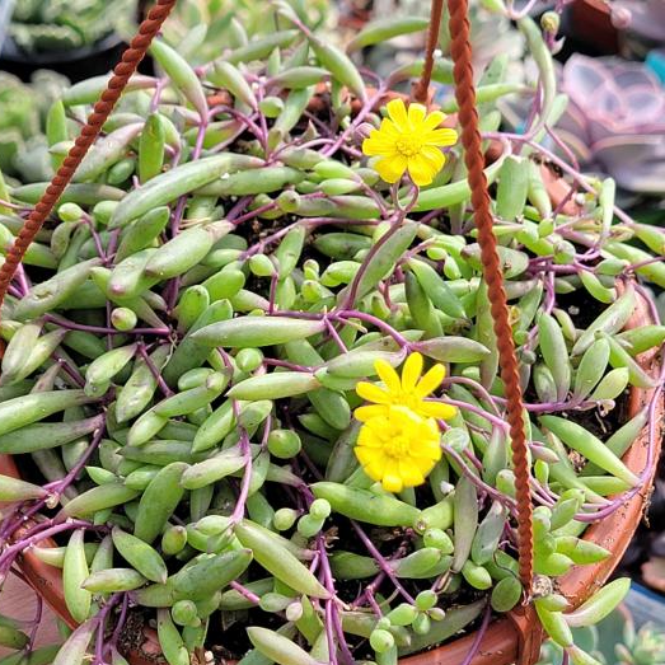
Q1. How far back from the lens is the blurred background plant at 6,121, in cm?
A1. 58.5

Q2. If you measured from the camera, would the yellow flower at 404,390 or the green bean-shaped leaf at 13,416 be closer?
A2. yellow flower

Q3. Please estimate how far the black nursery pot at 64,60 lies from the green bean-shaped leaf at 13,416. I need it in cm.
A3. 39.2

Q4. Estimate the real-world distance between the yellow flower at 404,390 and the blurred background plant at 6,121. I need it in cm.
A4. 34.0

